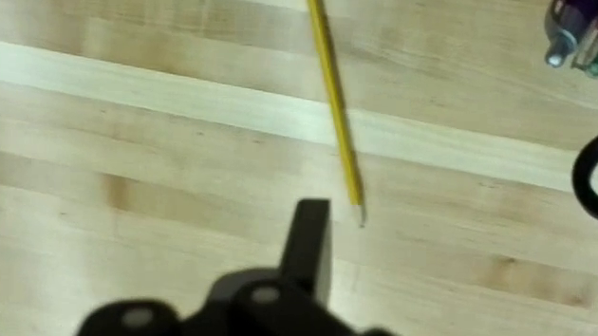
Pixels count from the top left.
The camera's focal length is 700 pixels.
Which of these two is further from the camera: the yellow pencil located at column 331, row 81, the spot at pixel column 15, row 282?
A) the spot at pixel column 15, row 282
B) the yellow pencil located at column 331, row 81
A) the spot at pixel column 15, row 282
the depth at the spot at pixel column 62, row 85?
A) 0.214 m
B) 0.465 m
B) 0.465 m
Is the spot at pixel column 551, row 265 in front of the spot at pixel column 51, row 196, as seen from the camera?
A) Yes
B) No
A) Yes
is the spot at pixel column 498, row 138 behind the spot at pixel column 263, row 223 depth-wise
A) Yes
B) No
B) No
